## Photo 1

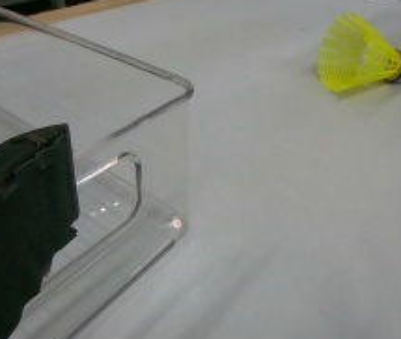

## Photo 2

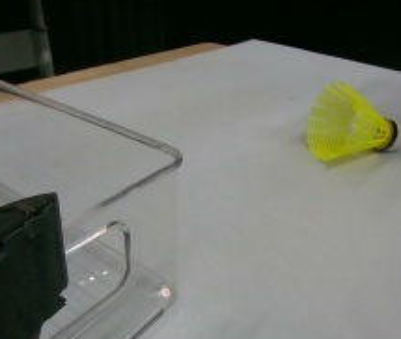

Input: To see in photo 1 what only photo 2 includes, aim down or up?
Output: up
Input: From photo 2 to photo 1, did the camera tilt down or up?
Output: down
